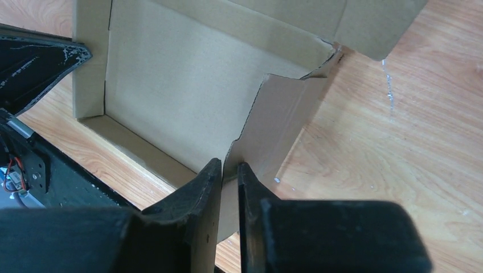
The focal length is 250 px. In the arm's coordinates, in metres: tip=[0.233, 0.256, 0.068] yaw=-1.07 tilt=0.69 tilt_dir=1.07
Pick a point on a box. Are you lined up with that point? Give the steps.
Box: pixel (198, 83)
Going straight down, the gripper lands at: (260, 138)
Error right in the image ≈ -0.054 m
Error up in the image ≈ 0.041 m
Image right, in the arm's axes = (cos(yaw), sin(yaw)) = (cos(-1.07), sin(-1.07)) = (0.480, -0.877)
Image up, in the arm's axes = (-sin(yaw), cos(yaw)) = (0.877, 0.480)
Move = error right · image right + error up · image up = -0.054 · (0.480, -0.877) + 0.041 · (0.877, 0.480) = (0.010, 0.067) m
Target = tip + move = (0.233, 0.256) + (0.010, 0.067) = (0.243, 0.323) m
Length of the move = √(0.010² + 0.067²) = 0.068 m
Lined up (within 0.02 m)? 0.068 ≥ 0.02, so no
